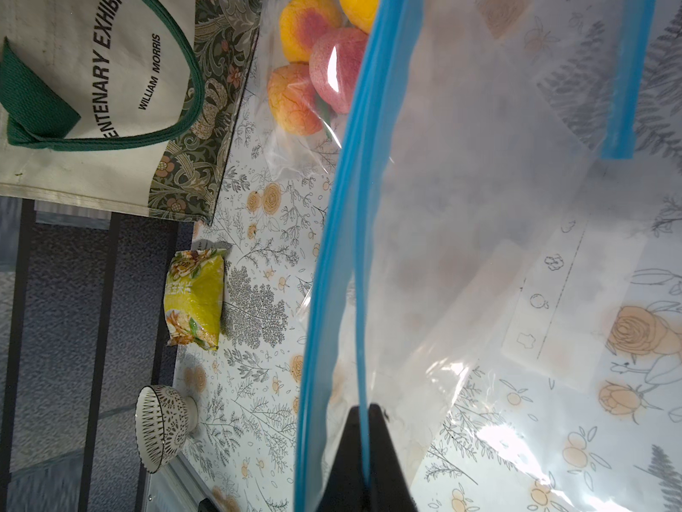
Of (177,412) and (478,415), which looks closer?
(478,415)

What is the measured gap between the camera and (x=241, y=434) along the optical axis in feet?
1.303

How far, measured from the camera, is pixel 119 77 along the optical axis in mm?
322

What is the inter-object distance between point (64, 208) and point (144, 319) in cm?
20.4

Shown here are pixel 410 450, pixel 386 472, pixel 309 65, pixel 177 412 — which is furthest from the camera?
pixel 177 412

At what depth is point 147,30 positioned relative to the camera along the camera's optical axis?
32.5 centimetres

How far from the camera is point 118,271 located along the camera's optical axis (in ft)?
1.668

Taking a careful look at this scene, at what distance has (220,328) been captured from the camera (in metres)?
0.447

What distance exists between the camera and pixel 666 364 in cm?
14.8

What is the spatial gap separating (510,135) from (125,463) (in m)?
0.780

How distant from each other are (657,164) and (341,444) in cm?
22.4

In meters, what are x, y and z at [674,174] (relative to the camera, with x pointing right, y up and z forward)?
(0.191, 0.044, 0.150)

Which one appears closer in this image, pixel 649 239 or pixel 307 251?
pixel 649 239

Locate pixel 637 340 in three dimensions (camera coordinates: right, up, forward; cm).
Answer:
(17.5, -4.6, 15.6)

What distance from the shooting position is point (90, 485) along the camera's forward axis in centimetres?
52.8

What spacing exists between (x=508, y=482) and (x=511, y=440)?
28mm

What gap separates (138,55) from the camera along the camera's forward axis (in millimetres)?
326

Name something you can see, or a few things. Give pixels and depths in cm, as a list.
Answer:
- zip-top bag (502, 212): 20.5 cm
